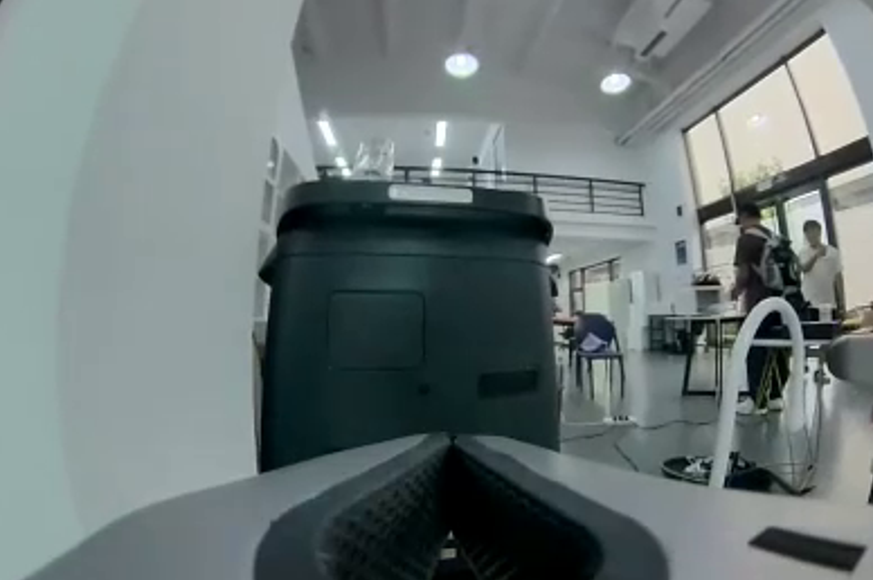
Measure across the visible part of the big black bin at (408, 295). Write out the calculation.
True size ≈ 48.9 cm
Edge pixels: (268, 324), (550, 324)
Apparent size = 550 - 268 = 282 px
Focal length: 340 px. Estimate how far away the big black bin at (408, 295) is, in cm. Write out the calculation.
Distance from the camera = focal length * true size / apparent size = 340 * 48.9 / 282 = 59.0 cm
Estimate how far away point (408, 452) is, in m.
0.09
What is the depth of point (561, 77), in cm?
539.1
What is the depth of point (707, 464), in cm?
114.8
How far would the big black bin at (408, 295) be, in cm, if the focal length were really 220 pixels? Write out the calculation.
Distance from the camera = focal length * true size / apparent size = 220 * 48.9 / 282 = 38.1 cm
